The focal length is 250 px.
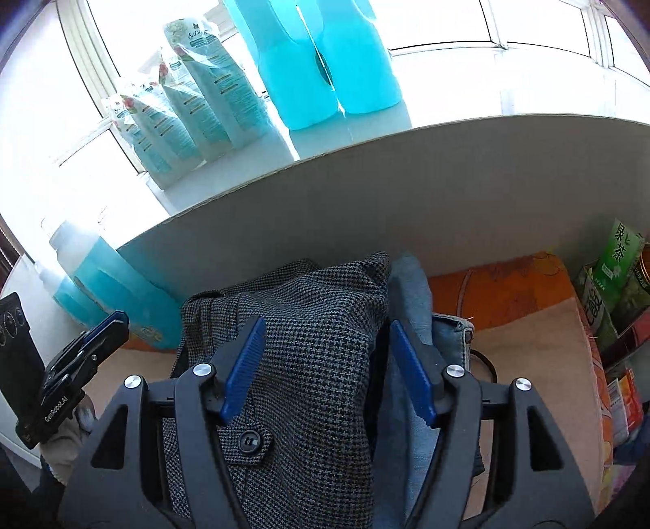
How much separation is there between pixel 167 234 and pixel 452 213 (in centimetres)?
32.7

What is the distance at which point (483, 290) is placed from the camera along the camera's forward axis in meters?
0.258

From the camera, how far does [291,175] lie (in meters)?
0.207

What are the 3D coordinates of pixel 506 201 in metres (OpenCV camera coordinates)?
(0.186, -0.062, 0.202)

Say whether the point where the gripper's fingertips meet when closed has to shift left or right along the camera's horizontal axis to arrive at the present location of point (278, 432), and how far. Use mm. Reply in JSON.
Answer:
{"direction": "left", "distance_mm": 28}

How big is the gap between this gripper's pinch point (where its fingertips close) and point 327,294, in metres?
0.029

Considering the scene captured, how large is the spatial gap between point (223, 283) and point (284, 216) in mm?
150

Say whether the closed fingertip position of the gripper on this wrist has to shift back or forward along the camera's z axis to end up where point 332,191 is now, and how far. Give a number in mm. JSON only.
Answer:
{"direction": "forward", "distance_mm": 88}

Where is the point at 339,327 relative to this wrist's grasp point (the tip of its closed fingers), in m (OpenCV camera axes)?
(0.006, -0.003, -0.004)

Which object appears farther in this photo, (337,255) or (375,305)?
(337,255)

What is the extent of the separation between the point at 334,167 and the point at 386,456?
0.723 feet

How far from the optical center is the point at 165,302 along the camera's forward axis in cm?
33.6

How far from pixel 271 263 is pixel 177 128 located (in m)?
0.294

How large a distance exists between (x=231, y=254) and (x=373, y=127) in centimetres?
20.7

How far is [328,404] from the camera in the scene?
10.3cm

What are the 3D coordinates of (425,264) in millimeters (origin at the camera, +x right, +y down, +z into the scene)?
(118, 3, 280)

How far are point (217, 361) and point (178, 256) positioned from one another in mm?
270

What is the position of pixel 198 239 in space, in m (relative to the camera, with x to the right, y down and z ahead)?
(-0.151, -0.027, 0.269)

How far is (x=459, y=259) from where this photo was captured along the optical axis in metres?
0.271

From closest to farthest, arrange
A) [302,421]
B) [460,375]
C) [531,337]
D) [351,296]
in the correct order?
[460,375], [302,421], [351,296], [531,337]

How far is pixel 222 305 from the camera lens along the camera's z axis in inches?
7.76

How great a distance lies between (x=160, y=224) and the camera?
25.7 centimetres

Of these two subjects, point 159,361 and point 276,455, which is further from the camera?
point 159,361

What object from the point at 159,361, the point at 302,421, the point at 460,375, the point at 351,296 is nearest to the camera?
the point at 460,375

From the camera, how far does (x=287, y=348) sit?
0.434 ft

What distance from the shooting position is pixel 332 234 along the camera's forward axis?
0.254m

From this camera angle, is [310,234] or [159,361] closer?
[310,234]
